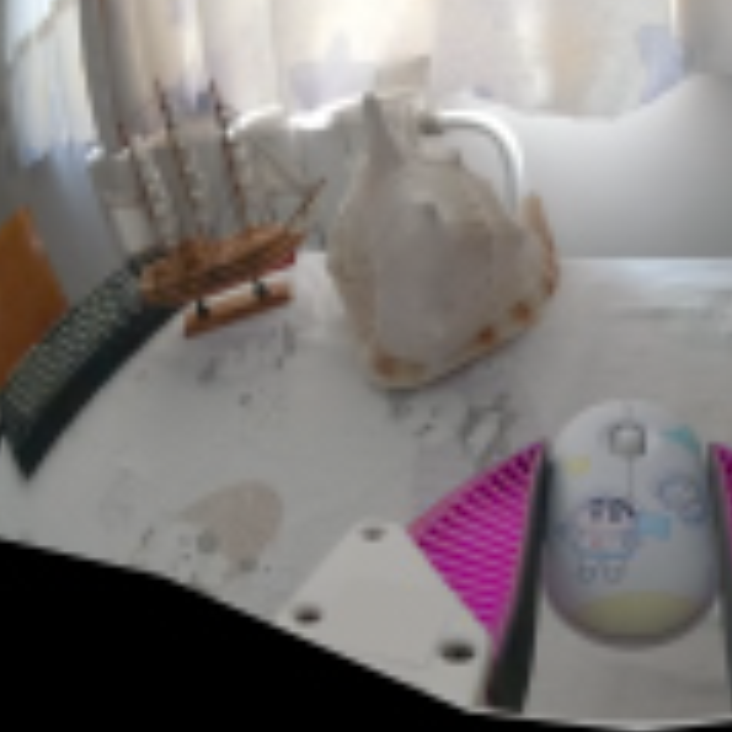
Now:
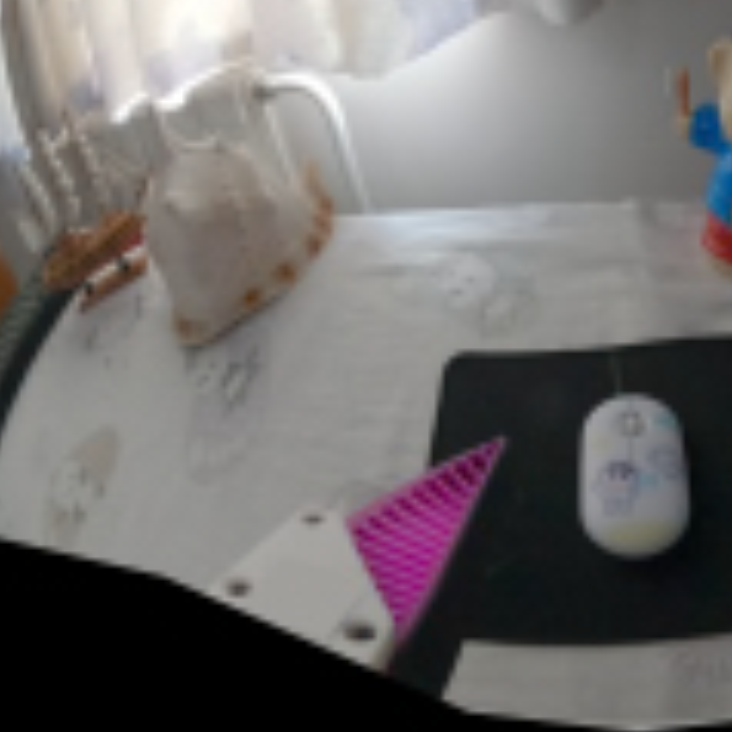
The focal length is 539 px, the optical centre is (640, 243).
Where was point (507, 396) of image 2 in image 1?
out of view
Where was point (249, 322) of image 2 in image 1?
[483, 365]
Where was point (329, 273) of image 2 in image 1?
[576, 315]
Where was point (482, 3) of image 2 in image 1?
[687, 62]
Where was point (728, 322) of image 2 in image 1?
out of view
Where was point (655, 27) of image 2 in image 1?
out of view
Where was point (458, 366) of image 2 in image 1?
out of view
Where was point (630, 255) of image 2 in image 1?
out of view
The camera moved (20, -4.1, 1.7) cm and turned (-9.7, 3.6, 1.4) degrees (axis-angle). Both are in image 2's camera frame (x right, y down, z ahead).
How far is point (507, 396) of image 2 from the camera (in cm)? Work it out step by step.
Same point in image 1: out of view, so can't triangulate
Depth ≈ 34.0 cm
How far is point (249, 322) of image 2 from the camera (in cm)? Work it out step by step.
Same point in image 1: (483, 365)
Lens distortion: too large to triangulate
Depth ≈ 37.4 cm
